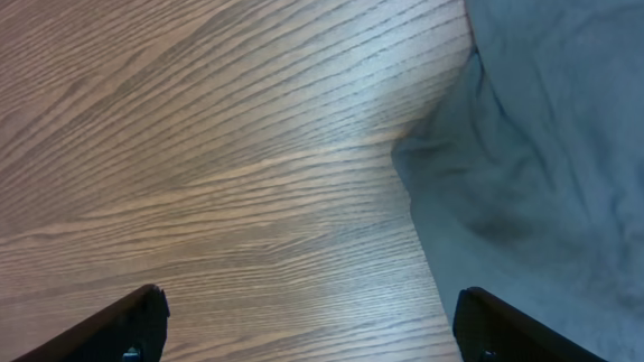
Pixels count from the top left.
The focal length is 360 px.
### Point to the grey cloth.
(560, 140)

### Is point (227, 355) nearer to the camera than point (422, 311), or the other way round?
Point (422, 311)

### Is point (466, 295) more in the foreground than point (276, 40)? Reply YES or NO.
YES

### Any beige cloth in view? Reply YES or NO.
NO

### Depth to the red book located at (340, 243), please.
Not in this picture

